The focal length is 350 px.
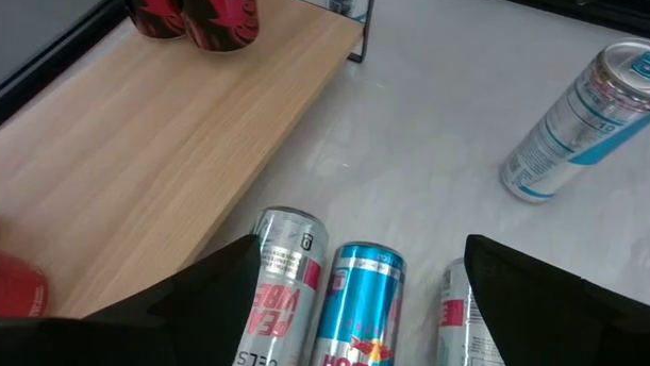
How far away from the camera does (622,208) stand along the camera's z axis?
0.311m

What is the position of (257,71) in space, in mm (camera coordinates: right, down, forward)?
(-60, -99, 309)

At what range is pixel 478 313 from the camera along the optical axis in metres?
0.211

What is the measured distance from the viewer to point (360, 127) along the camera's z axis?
0.346 metres

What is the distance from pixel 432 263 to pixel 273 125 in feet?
0.560

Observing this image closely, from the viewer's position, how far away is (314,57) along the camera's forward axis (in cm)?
32.3

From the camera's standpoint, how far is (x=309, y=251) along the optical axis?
0.743 ft

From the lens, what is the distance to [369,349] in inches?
7.84

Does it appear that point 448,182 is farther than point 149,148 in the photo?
Yes

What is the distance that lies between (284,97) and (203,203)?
0.114m

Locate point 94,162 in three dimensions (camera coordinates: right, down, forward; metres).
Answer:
(-0.171, -0.015, 0.255)

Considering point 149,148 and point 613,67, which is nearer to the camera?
point 613,67

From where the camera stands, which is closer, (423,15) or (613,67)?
(613,67)

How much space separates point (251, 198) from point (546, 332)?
0.842ft

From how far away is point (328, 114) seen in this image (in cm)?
35.3

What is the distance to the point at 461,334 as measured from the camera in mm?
210

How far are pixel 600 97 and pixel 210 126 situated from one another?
274 mm

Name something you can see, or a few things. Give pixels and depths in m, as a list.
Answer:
- pale blue-and-silver can [581, 121]: 0.231 m
- blue Red Bull can [360, 314]: 0.208 m
